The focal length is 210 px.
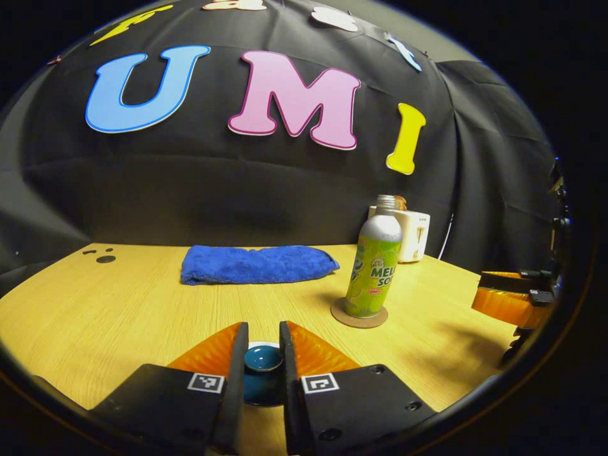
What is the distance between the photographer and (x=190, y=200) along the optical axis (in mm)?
429

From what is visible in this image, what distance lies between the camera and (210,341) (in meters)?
0.09

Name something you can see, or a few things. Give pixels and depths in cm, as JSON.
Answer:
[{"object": "bottle", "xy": [374, 265], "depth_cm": 25.6}, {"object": "folded blue towel", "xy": [256, 264], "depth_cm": 39.2}, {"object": "teal lid", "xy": [263, 358], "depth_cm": 9.1}]

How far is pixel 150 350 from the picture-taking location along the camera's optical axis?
5.16 inches

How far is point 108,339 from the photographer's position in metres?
0.11

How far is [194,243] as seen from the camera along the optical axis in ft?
1.56

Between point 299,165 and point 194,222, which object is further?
point 299,165

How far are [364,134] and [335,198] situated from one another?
0.25 metres

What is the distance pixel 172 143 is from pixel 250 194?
0.794 feet

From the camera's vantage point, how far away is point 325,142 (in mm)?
501

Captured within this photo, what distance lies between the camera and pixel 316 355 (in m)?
0.09

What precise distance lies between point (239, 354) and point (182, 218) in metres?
0.46

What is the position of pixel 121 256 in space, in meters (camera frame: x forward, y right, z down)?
(0.349, -0.450, 0.081)

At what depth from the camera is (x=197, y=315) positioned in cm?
22.6

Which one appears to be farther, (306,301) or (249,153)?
(249,153)

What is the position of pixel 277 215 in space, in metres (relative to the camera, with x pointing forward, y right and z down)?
(0.534, -0.069, -0.037)

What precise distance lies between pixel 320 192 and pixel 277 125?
23.3cm
